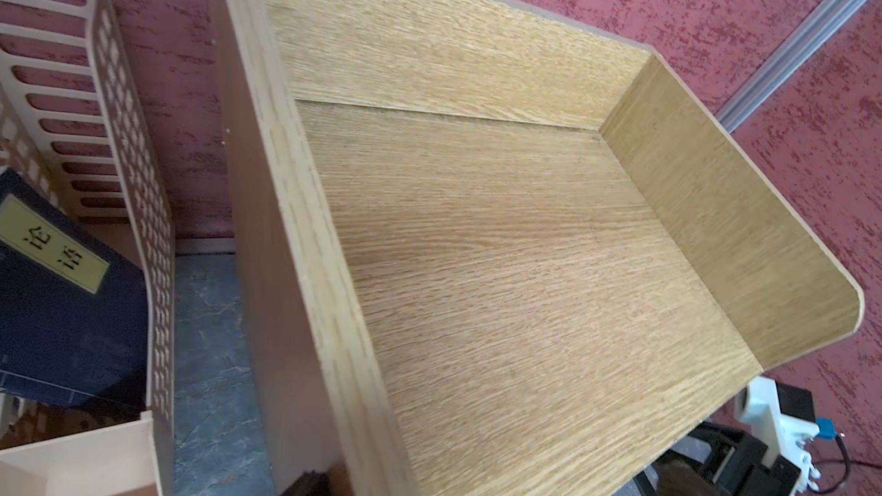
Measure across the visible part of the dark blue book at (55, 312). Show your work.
Actual size ≈ 14.6 cm
Edge pixels: (55, 208), (55, 405)
Apparent size = 405 - 208 = 197 px
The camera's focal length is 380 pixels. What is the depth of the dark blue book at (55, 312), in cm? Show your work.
Distance = focal length · actual size / apparent size = 380 · 14.6 / 197 = 28.2 cm
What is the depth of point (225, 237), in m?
0.500
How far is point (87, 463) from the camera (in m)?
0.309
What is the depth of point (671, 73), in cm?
31.1
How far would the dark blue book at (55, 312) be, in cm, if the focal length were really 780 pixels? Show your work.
Distance = focal length · actual size / apparent size = 780 · 14.6 / 197 = 57.8 cm
